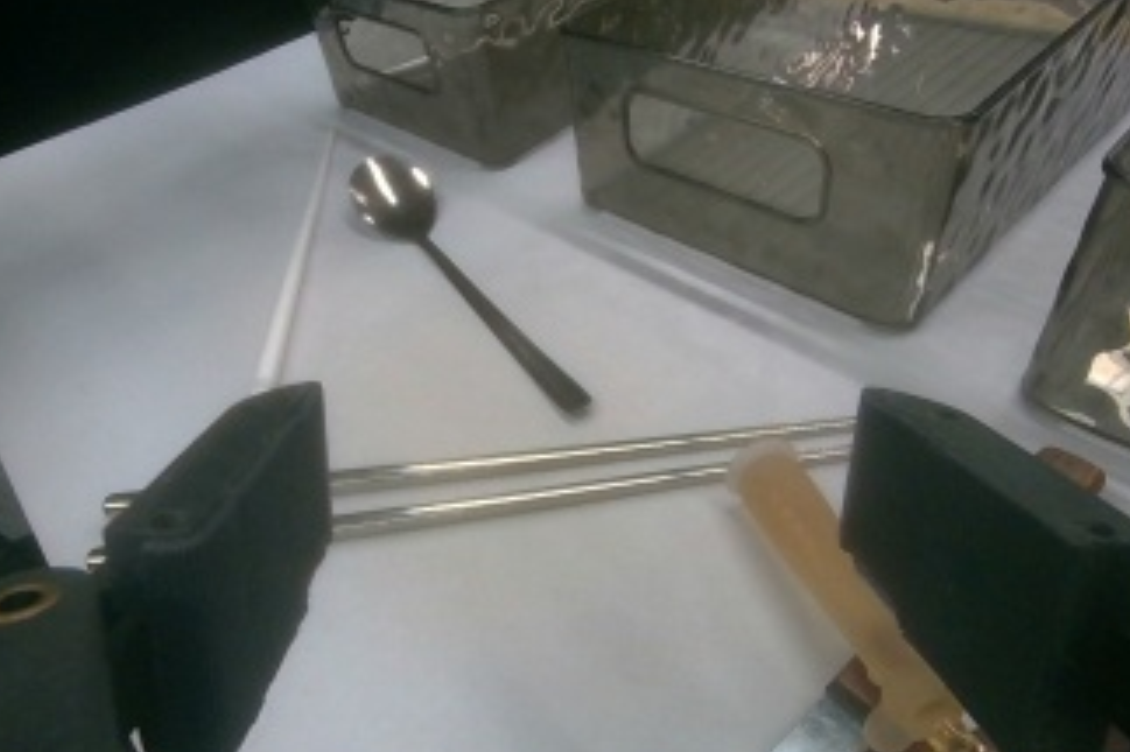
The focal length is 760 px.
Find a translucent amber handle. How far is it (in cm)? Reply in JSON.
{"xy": [788, 508], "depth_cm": 19.3}
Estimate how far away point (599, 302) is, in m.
0.288
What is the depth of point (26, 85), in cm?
88.2
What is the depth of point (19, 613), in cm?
6.0
